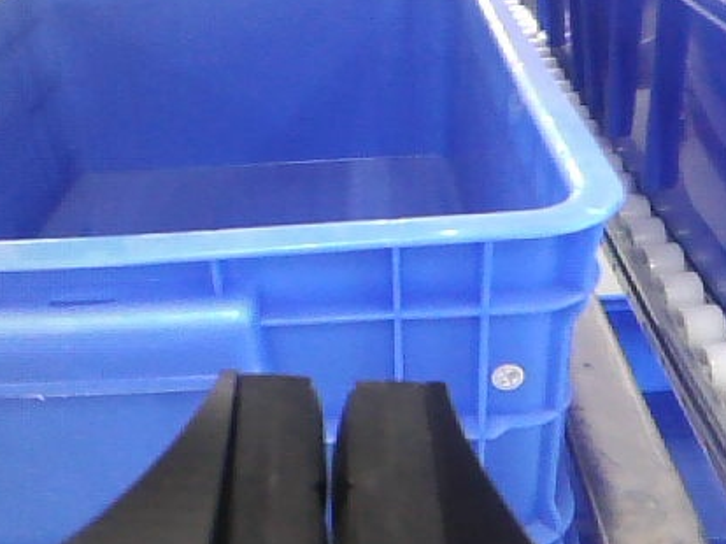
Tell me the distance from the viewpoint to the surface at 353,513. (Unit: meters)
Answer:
0.088 meters.
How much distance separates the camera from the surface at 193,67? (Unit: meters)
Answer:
0.638 meters.
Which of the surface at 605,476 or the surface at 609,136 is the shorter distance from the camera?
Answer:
The surface at 605,476.
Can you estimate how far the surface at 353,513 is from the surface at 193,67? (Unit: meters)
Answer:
0.592 meters.
